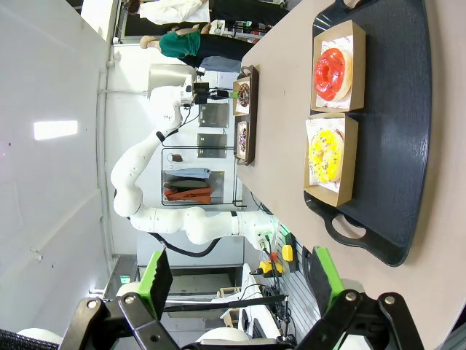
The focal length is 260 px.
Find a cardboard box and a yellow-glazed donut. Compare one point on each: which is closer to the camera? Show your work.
Cardboard box: at (346, 28), depth ≈ 34.1 cm
Yellow-glazed donut: at (325, 146), depth ≈ 41.8 cm
Comparison: 34.1 < 41.8
Closer: cardboard box
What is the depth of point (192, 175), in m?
4.43
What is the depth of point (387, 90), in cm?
30.6
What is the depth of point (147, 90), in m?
4.03
